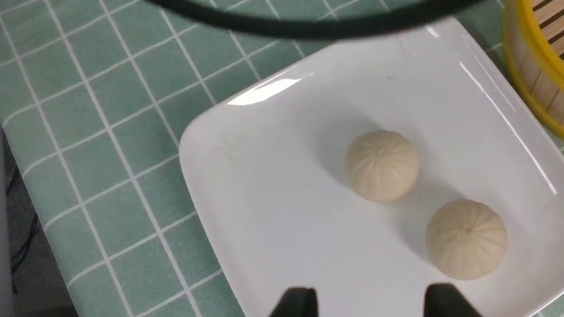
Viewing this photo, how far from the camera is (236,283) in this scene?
1.381ft

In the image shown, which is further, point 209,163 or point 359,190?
point 209,163

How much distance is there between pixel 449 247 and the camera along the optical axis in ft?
1.25

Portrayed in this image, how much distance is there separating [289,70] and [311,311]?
0.38 metres

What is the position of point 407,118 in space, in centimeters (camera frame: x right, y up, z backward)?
(9.5, 3.1, -45.8)

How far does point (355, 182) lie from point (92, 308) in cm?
20.6

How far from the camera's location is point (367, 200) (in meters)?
0.44

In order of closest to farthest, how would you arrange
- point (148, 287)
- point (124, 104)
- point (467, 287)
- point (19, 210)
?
point (467, 287) < point (148, 287) < point (124, 104) < point (19, 210)

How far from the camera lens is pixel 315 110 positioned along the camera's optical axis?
0.47 m

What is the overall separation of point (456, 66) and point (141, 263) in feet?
0.91

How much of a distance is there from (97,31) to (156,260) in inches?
8.31

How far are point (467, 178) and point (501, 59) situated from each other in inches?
4.24

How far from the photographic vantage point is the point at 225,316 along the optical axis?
0.43 metres

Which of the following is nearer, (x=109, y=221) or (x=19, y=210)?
(x=109, y=221)

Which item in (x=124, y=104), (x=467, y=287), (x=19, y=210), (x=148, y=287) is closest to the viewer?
(x=467, y=287)

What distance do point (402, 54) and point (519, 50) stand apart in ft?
0.29

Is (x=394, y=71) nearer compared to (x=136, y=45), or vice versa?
(x=394, y=71)

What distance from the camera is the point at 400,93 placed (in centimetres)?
46.7

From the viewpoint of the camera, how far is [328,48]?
1.567 feet

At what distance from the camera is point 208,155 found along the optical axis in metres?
0.47

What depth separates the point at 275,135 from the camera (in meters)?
0.47

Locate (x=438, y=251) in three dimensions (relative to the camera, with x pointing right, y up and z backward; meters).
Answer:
(0.102, -0.061, -0.390)

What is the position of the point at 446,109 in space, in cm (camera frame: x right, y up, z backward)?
(12.5, 3.8, -45.5)
